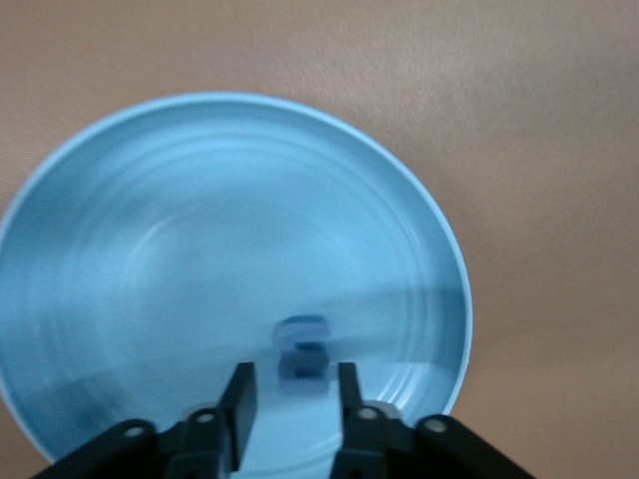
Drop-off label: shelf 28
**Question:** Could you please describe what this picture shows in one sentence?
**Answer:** A light blue plate with a small bluish-purple object on it rests on a tan surface, with a black gripper reaching in from the bottom edge.

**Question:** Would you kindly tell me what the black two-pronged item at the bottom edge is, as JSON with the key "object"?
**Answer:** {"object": "gripper"}

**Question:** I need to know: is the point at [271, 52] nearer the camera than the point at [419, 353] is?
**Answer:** Yes.

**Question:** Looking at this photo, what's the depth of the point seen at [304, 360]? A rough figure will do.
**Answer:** The image puts the point seen at [304, 360] at a depth of 0.18 metres.

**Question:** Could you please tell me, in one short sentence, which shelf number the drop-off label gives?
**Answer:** The drop-off label gives shelf 28.

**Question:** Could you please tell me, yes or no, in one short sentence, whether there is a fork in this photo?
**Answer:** No, there is no fork in the photo.

